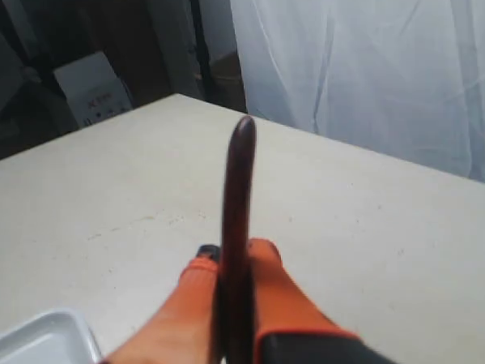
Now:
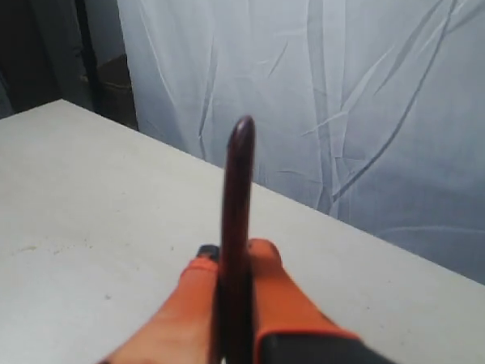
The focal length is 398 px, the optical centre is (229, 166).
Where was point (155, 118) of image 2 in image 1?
[266, 106]
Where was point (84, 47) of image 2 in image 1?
[197, 42]
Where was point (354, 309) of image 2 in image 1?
out of view
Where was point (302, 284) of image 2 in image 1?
[462, 262]
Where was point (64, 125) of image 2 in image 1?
[179, 114]
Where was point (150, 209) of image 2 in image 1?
[264, 183]
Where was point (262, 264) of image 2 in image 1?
on the gripper
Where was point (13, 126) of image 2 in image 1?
[134, 119]
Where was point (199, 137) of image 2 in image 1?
[313, 121]
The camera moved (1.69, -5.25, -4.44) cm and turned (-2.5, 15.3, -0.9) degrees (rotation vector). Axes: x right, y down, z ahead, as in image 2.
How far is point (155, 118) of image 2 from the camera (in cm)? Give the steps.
Same point in image 1: (266, 106)
Lens distortion: small
Corrected for the turn = (266, 106) rotated by (2.5, -15.3, 0.9) degrees = (160, 87)
Shift in y = 87 - 118 = -31 px
Pixels from centre = 87 - 166 = -79 px
Depth = (focal length * move down - pixels from centre * move ahead) / shift = (398 * (-5.25) - (-79) * (-4.44)) / (-31) = (-2089.5 - 350.76) / (-31) = -2440.26 / (-31) = 78.7 cm
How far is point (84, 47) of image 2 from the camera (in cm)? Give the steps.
Same point in image 1: (197, 42)
Lens distortion: small
Corrected for the turn = (197, 42) rotated by (2.5, -15.3, 0.9) degrees = (86, 13)
Shift in y = 13 - 47 = -34 px
Pixels from centre = 13 - 166 = -153 px
Depth = (focal length * move down - pixels from centre * move ahead) / shift = (398 * (-5.25) - (-153) * (-4.44)) / (-34) = (-2089.5 - 679.32) / (-34) = -2768.82 / (-34) = 81.4 cm
